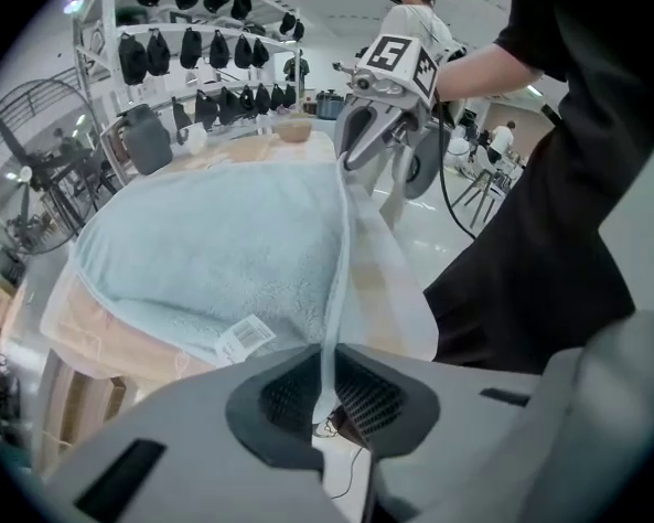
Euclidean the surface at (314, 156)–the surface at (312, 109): 1789 mm
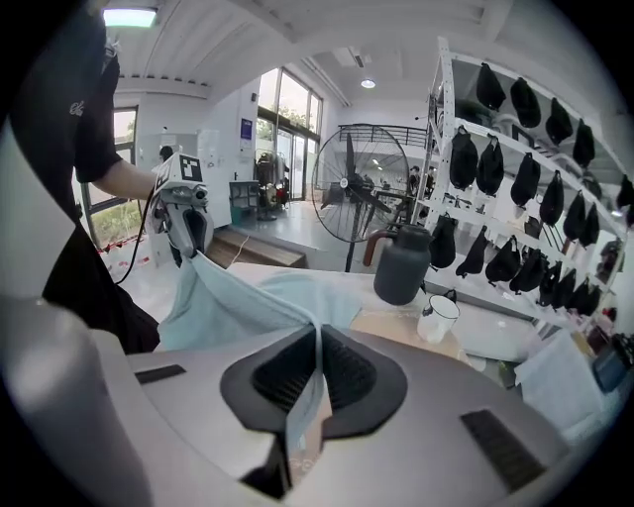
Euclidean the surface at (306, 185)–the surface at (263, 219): 2773 mm
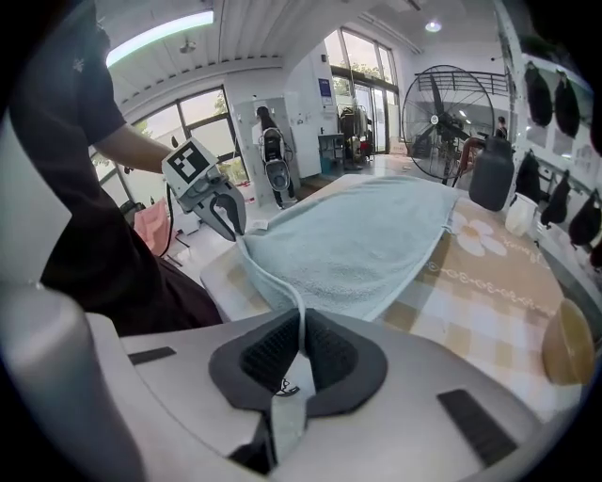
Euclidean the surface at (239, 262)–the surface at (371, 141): 4546 mm
